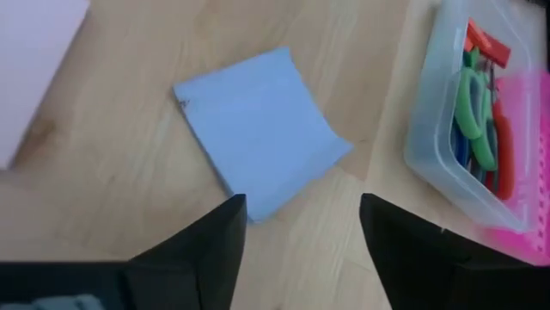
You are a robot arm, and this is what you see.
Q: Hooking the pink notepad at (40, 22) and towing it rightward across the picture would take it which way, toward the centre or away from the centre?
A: Toward the centre.
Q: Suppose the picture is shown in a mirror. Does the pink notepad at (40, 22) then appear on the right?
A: Yes.
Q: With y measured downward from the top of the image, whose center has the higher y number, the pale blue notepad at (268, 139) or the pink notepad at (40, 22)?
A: The pale blue notepad.
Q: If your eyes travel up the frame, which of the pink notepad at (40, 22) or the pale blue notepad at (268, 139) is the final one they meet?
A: The pink notepad.
